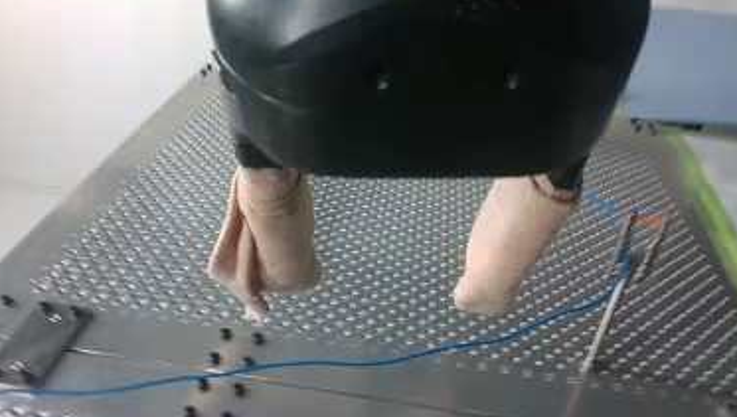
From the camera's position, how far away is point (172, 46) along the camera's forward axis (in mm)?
1579

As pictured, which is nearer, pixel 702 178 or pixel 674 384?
pixel 674 384

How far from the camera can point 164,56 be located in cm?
159.5

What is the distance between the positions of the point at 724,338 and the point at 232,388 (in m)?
0.48

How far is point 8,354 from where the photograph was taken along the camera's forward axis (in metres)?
0.50

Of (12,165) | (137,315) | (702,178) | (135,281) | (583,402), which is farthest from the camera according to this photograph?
(12,165)

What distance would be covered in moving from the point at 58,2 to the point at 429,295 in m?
1.41

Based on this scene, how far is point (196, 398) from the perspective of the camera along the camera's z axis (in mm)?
486

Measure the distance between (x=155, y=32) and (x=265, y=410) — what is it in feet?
4.36

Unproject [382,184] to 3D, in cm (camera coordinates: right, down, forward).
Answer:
(1.9, -3.2, 81.2)

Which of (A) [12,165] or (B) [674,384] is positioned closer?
(B) [674,384]

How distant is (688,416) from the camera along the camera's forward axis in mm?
514

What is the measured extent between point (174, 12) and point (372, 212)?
1046mm

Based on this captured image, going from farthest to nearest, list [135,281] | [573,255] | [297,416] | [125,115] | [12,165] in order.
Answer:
[12,165]
[125,115]
[573,255]
[135,281]
[297,416]

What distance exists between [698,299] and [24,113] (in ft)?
5.85

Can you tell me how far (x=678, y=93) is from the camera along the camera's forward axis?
3.751ft

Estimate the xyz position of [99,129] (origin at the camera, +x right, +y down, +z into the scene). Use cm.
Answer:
(-78.1, -22.9, 175.2)

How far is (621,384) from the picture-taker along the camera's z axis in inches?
21.23

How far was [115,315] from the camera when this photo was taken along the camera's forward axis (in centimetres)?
56.0

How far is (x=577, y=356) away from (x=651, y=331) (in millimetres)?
96

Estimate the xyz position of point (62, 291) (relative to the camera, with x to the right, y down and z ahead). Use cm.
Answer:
(-29.9, 8.1, 58.2)

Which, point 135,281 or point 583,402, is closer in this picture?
point 583,402

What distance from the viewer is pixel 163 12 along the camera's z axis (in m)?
1.53
